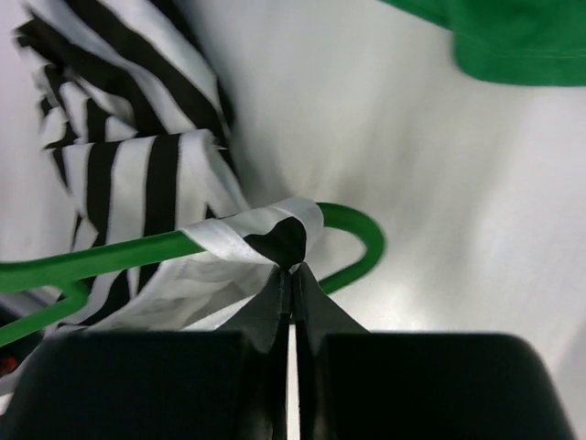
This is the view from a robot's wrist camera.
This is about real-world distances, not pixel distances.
- For the log: distance between pixel [341, 111] and pixel [142, 63]? Answer in a sentence.
- The distance is about 5.4 inches.
- For the log: distance between pixel [449, 244] and pixel [110, 383]? Answer in a sentence.
- The distance is about 8.2 inches.
- For the log: distance between pixel [47, 215] and pixel [283, 62]? Answer in a sentence.
- The distance is about 10.8 inches.
- How far off is pixel [283, 62] from whoever took this picture? Answer in a sentence.
- That's 9.4 inches.
- Could you check if pixel [525, 110] is closer to the camera than 3.4 inches? Reply YES or NO.
- NO
- Distance of pixel [142, 63] from the lens? Answer in a sentence.
- Pixel [142, 63] sits about 9.4 inches away.
